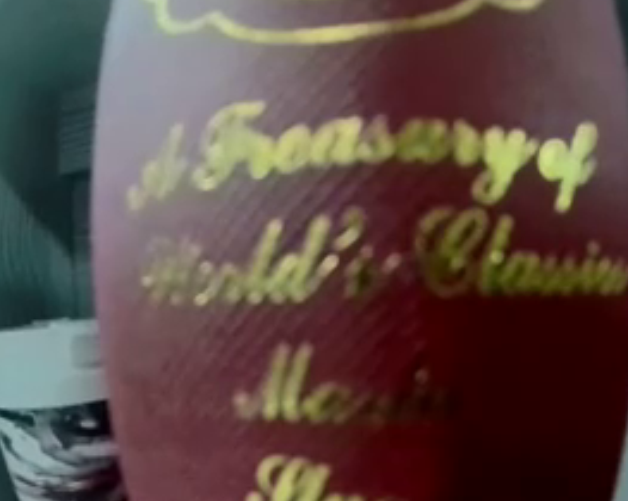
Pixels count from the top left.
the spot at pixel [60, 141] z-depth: 20.4 cm
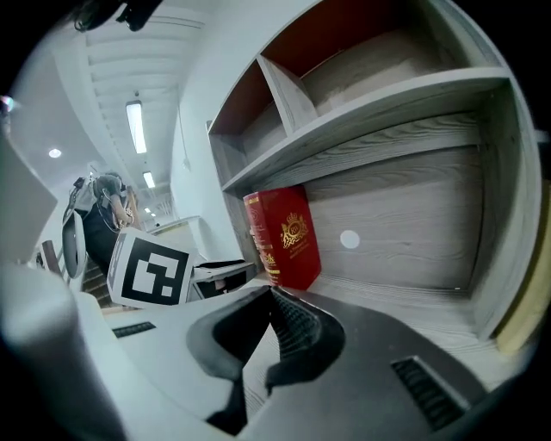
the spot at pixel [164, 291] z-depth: 8.4 cm
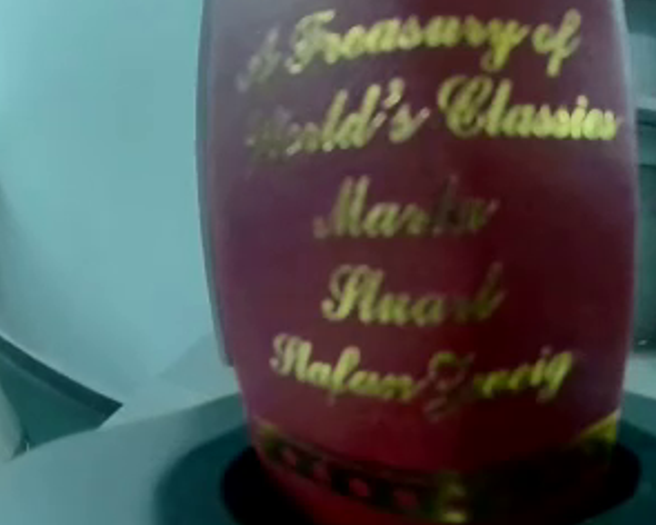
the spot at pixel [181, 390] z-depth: 39.7 cm
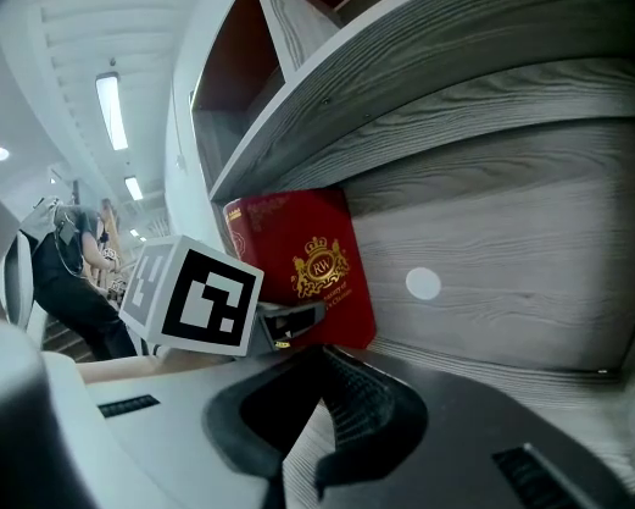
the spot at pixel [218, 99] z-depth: 28.8 cm
